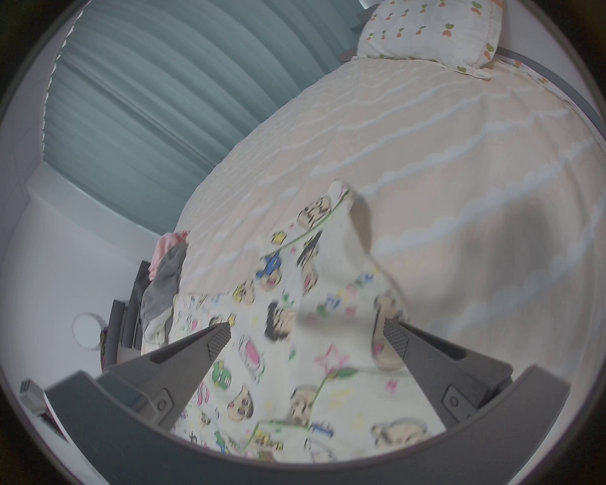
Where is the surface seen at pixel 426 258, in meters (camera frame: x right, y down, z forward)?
(0.098, 0.012, 0.109)

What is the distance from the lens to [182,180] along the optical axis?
135.6 cm

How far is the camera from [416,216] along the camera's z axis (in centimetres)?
12.7

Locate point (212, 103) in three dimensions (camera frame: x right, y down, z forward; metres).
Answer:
(-0.663, -1.021, 0.865)

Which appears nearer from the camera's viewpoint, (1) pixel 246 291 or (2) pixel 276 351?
(2) pixel 276 351

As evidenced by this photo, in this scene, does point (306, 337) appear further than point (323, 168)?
No

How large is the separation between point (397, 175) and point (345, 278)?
0.129 m

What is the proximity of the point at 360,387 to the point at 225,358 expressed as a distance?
0.197m

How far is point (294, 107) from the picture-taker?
0.557 m

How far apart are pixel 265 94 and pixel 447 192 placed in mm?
1326

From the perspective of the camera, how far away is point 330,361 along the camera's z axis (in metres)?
0.106

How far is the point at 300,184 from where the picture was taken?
10.06 inches

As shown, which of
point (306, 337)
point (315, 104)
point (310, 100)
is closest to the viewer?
point (306, 337)

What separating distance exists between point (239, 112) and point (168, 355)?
56.53 inches

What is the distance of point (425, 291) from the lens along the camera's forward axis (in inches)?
3.98

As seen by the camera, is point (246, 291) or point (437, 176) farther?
point (246, 291)

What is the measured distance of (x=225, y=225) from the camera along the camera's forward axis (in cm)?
37.3

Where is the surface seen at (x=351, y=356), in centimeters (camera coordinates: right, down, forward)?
(3.4, 8.0, 9.9)

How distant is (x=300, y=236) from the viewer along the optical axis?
20.2cm

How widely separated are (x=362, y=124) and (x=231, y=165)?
0.680 metres

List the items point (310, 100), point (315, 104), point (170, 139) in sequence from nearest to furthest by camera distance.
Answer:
point (315, 104), point (310, 100), point (170, 139)

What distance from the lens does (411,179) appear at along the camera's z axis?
0.470ft

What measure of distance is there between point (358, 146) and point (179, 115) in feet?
4.898
